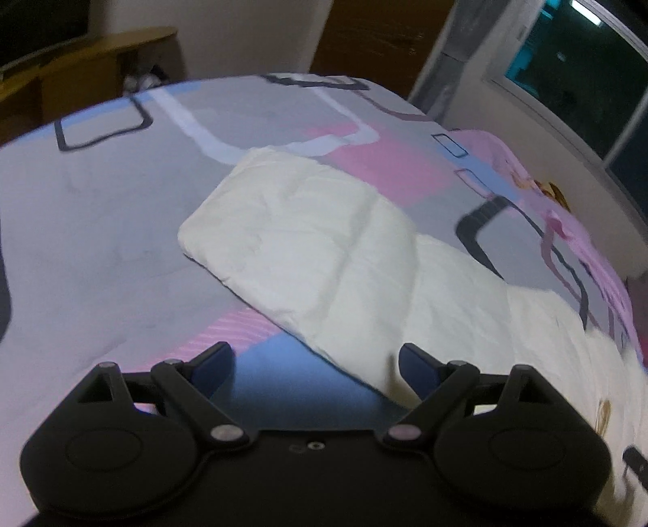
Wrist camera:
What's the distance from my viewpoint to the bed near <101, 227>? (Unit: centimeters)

17.3 cm

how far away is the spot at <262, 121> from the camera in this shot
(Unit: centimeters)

30.2 cm

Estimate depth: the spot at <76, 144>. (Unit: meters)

0.207 m

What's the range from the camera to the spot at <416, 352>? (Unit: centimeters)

13.1 cm

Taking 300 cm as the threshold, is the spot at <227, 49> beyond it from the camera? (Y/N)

N

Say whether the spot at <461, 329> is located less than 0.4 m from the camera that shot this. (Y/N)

Y

